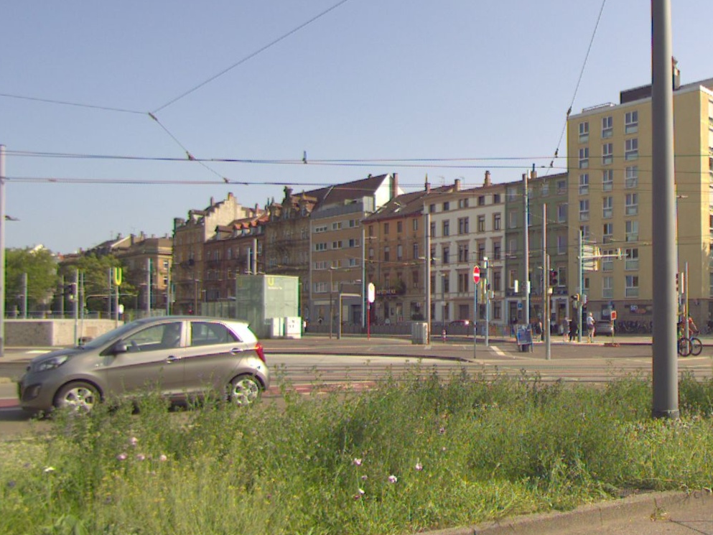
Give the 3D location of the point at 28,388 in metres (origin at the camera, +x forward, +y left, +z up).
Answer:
(14.40, 5.92, -2.18)

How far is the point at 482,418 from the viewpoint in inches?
275

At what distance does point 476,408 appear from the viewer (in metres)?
7.64

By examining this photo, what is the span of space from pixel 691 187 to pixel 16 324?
5482cm

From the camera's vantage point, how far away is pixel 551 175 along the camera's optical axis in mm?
76842

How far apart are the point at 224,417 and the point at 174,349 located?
17.4ft

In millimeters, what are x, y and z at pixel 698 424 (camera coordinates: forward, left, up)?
(6246, -3256, -1438)

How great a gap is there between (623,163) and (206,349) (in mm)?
66418

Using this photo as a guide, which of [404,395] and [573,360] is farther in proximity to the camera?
[573,360]

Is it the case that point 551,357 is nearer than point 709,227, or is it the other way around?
point 551,357

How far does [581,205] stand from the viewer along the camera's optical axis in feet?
241

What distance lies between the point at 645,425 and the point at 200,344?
23.9ft

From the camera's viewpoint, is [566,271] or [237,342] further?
[566,271]

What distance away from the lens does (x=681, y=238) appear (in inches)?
2508

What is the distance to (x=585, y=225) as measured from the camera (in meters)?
72.6

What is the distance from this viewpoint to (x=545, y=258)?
7712 cm

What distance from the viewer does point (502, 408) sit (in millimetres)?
6354

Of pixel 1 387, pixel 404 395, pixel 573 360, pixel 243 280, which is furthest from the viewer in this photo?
pixel 243 280

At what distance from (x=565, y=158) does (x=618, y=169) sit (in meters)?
7.12

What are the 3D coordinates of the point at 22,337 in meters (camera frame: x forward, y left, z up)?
(40.72, 16.93, -3.62)

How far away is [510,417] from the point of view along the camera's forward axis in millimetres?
6600

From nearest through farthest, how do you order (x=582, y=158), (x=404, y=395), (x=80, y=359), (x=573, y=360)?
(x=404, y=395)
(x=80, y=359)
(x=573, y=360)
(x=582, y=158)

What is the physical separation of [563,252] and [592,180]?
8125mm
